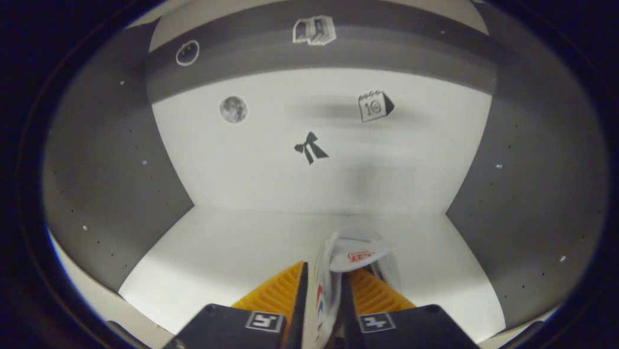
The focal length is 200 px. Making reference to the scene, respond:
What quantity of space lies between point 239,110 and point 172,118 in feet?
0.399

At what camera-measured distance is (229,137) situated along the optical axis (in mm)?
233

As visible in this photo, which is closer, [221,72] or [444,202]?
[221,72]

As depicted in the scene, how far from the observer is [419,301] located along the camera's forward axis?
13.3 centimetres

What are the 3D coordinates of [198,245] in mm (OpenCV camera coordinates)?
(-175, 118, 239)

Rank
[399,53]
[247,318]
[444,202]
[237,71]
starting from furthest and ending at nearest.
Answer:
[444,202]
[237,71]
[399,53]
[247,318]

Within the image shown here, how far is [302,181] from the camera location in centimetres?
26.5

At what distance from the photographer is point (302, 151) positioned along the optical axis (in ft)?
0.774

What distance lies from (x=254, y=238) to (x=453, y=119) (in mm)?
329

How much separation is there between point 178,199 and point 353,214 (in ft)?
1.042

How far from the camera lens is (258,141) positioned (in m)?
0.233

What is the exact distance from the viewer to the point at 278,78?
18.2cm

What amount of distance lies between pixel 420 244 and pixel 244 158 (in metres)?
0.287

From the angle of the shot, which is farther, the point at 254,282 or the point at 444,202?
the point at 444,202

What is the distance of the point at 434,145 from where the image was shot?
0.203m

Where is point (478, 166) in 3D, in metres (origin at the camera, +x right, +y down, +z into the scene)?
(0.234, -0.020, 0.187)

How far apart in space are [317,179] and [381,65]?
0.184 metres

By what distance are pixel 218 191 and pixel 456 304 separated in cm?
39.1

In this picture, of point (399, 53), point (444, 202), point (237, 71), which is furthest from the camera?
point (444, 202)

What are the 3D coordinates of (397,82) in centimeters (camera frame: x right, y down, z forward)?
(9.1, -11.5, 16.6)

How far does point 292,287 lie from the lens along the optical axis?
0.096 m

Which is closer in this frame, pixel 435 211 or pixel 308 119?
pixel 308 119

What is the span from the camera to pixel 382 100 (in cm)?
18.2
